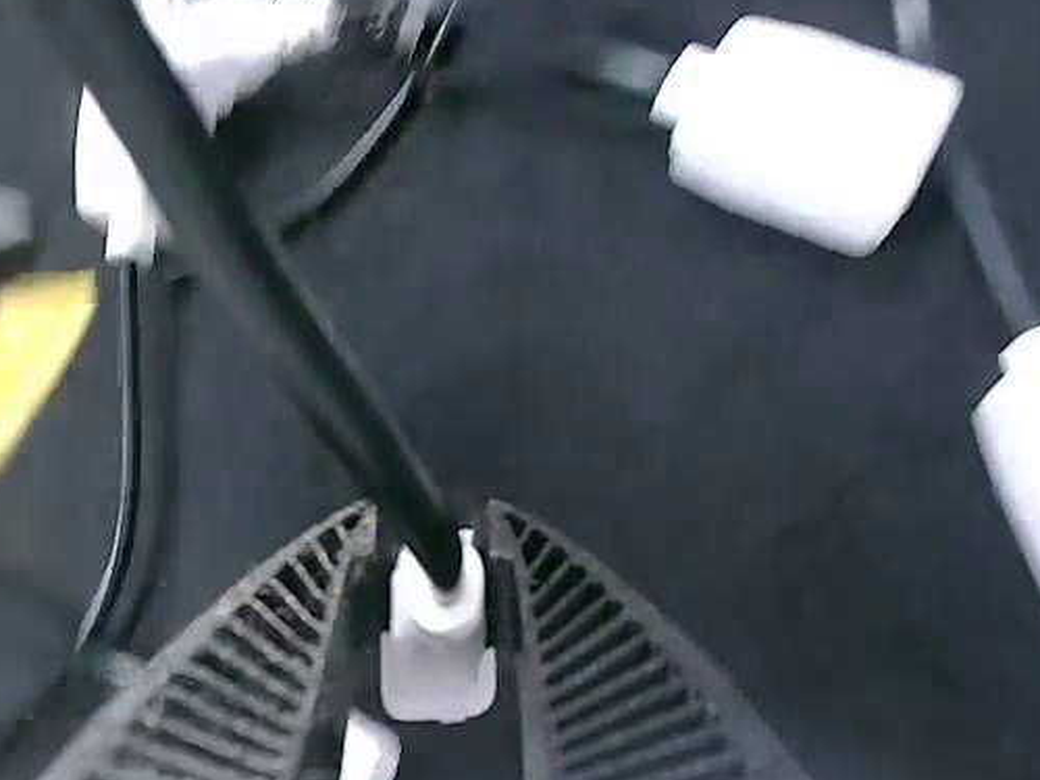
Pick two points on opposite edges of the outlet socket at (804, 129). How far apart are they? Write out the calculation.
Physical size ≈ 5.7 cm
Opposite edges: (667, 77), (923, 175)
Size in pixels = √((923 - 667)² + (175 - 77)²) = 274 px
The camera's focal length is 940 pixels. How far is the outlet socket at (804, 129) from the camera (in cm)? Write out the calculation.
Distance = focal length · physical size / size in pixels = 940 · 5.7 / 274 = 19.6 cm
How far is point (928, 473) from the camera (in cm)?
19.0
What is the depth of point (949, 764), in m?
0.176
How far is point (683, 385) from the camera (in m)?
0.205
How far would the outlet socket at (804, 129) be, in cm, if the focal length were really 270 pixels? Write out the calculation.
Distance = focal length · physical size / size in pixels = 270 · 5.7 / 274 = 5.6 cm
